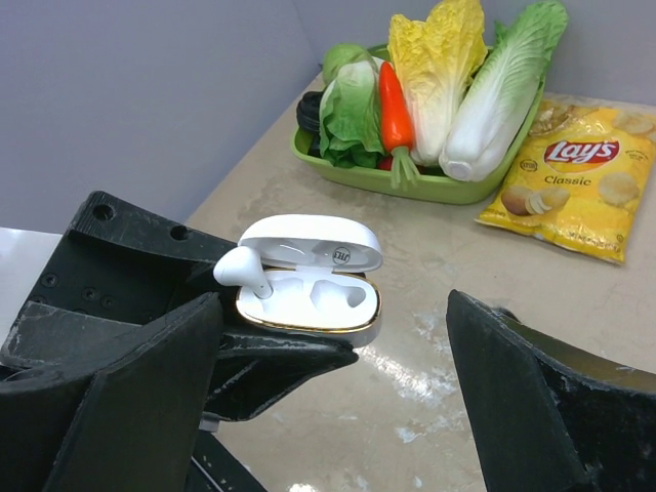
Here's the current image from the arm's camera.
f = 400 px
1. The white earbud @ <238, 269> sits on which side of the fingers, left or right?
I'm going with left.
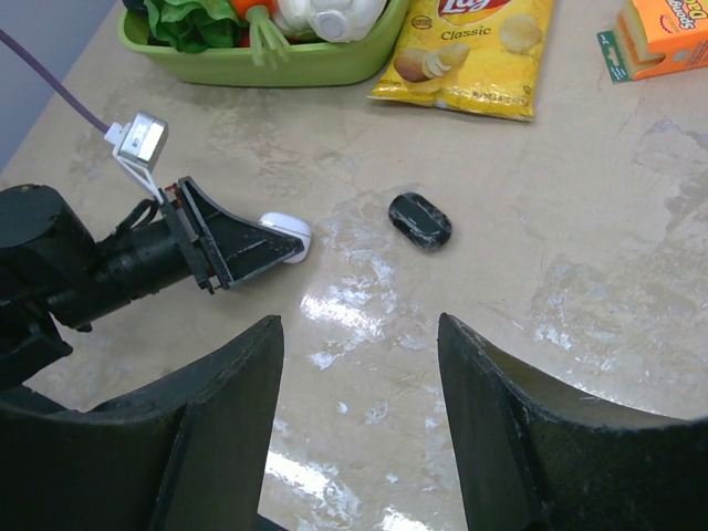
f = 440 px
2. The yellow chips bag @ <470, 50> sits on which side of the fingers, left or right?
I'm going with right.
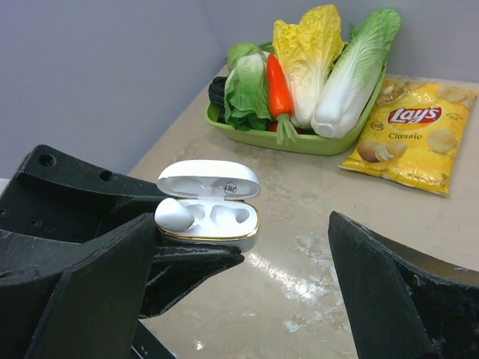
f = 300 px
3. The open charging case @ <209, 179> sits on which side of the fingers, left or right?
I'm going with left.
